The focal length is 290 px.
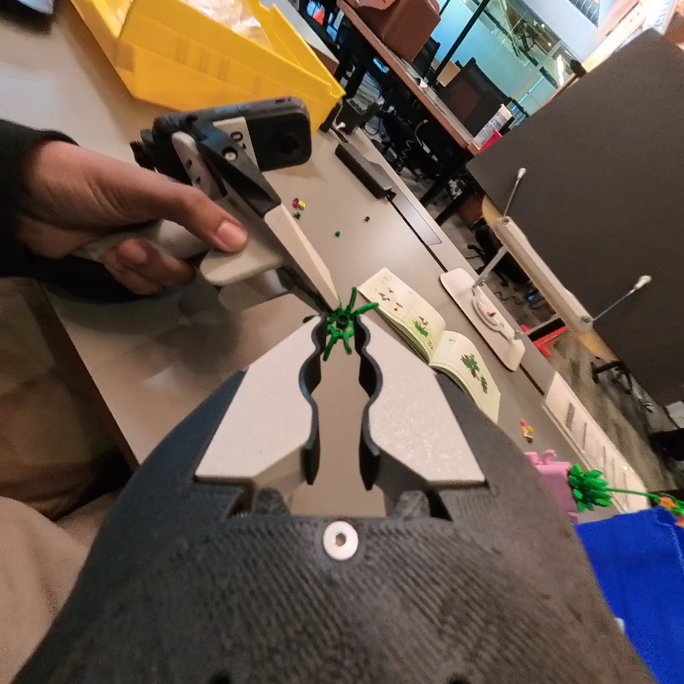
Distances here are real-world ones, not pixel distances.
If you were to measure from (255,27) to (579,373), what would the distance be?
422.5 cm

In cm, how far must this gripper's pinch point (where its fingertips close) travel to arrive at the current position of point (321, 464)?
13.1

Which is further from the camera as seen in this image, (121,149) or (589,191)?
(589,191)

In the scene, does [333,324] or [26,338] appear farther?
[26,338]

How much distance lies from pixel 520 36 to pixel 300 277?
7.164 metres

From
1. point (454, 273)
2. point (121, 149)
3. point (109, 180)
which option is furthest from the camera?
point (454, 273)

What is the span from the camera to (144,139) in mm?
196

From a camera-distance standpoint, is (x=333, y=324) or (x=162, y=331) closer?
(x=333, y=324)

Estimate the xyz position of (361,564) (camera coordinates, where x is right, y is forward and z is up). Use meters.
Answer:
(0.003, 0.047, -0.036)

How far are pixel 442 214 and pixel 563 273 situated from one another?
1837 mm

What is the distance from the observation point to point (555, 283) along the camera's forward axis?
41.9 centimetres

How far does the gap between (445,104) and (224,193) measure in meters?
2.807

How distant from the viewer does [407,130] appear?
1.875 m

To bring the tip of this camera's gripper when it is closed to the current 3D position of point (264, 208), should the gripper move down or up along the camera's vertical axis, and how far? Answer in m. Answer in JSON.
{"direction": "up", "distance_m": 0.059}

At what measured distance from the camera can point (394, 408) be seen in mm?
81

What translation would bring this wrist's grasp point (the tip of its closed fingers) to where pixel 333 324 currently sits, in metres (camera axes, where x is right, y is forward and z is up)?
(-0.005, 0.011, -0.005)

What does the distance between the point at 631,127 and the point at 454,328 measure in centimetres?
36.9

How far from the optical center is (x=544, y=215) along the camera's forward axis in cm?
44.6

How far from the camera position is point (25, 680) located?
39 mm

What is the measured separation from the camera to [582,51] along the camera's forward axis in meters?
4.198

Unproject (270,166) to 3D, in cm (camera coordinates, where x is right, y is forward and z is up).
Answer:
(-6.0, 23.9, 14.6)

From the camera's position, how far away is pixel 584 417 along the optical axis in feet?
2.054

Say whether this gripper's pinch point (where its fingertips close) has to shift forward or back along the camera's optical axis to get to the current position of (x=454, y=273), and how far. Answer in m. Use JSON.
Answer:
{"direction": "forward", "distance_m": 0.457}

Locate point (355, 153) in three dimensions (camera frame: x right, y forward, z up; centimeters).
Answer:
(2.6, 57.9, 38.1)

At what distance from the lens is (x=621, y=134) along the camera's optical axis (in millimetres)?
414

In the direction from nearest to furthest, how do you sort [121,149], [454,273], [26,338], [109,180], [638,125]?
[109,180] < [26,338] < [121,149] < [638,125] < [454,273]

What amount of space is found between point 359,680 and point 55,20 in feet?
1.845
